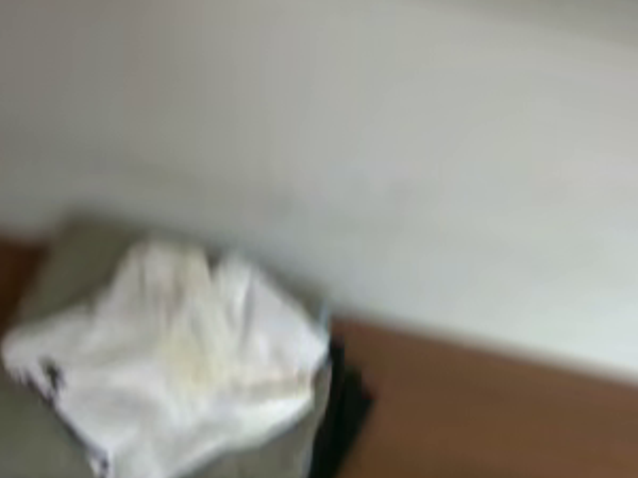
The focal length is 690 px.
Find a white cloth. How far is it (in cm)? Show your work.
Location: (171, 366)
Edges: (75, 430), (278, 290)
Size in pixels = √((278 - 75)² + (430 - 290)²) = 247 px
Real size ≈ 20.3 cm
Distance = focal length · real size / size in pixels = 690 · 20.3 / 247 = 56.7 cm
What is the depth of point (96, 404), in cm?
52.4
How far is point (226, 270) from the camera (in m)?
0.640
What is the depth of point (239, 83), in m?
0.588
